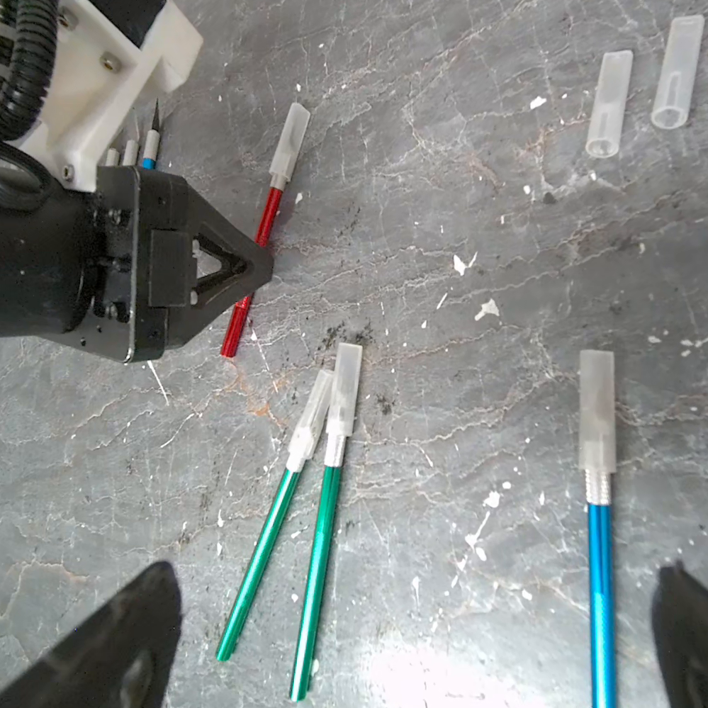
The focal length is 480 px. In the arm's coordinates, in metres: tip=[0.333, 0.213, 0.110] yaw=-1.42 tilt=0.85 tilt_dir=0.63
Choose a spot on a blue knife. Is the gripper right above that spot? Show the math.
Blue knife: at (602, 551)
Spot straight below the gripper: (545, 524)
Gap right in the image ≈ 0.020 m
Gap up in the image ≈ -0.006 m
Image right, in the arm's axes = (cos(yaw), sin(yaw)) = (cos(-1.42), sin(-1.42)) = (0.150, -0.989)
Image up, in the arm's axes = (-sin(yaw), cos(yaw)) = (0.989, 0.150)
Move = gap right × image right + gap up × image up = 0.020 × (0.150, -0.989) + (-0.006) × (0.989, 0.150) = (-0.003, -0.021) m
Goal = tip + move = (0.333, 0.213) + (-0.003, -0.021) = (0.330, 0.192) m
Distance to move = √((-0.003)² + (-0.021)²) = 0.021 m
Lined up (within 0.02 m)? 0.021 ≥ 0.02, so no
